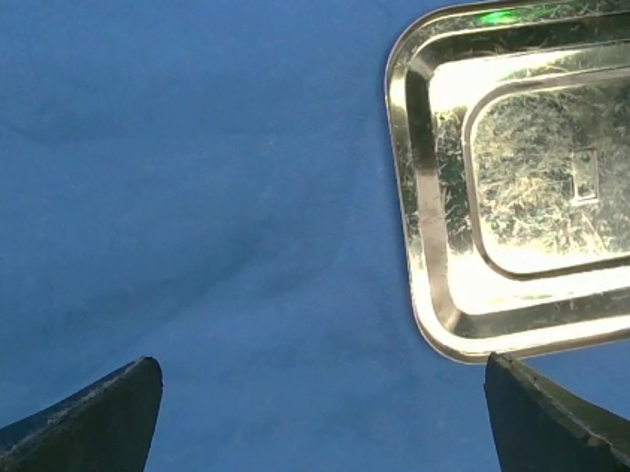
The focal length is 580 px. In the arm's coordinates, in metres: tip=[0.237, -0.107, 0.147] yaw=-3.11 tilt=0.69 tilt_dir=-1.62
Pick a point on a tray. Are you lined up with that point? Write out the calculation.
Tray: at (606, 150)
Spot straight below the gripper: (315, 275)
Error right in the image ≈ 0.140 m
Error up in the image ≈ 0.061 m
Image right, in the arm's axes = (cos(yaw), sin(yaw)) = (cos(-3.11), sin(-3.11)) = (-1.000, -0.032)
Image up, in the arm's axes = (-sin(yaw), cos(yaw)) = (0.032, -1.000)
Move = error right · image right + error up · image up = 0.140 · (-1.000, -0.032) + 0.061 · (0.032, -1.000) = (-0.138, -0.065) m
Goal = tip + move = (0.237, -0.107) + (-0.138, -0.065) = (0.099, -0.172) m
Length of the move = √((-0.138)² + (-0.065)²) = 0.153 m
Lined up (within 0.02 m)? 0.153 ≥ 0.02, so no
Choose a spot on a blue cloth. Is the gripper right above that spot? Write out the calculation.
Blue cloth: at (132, 157)
Spot straight below the gripper: (315, 275)
Error right in the image ≈ -0.080 m
Error up in the image ≈ 0.054 m
Image right, in the arm's axes = (cos(yaw), sin(yaw)) = (cos(-3.11), sin(-3.11)) = (-1.000, -0.032)
Image up, in the arm's axes = (-sin(yaw), cos(yaw)) = (0.032, -1.000)
Move = error right · image right + error up · image up = -0.080 · (-1.000, -0.032) + 0.054 · (0.032, -1.000) = (0.082, -0.051) m
Goal = tip + move = (0.237, -0.107) + (0.082, -0.051) = (0.319, -0.158) m
Length of the move = √(0.082² + (-0.051)²) = 0.097 m
Lined up (within 0.02 m)? 0.097 ≥ 0.02, so no
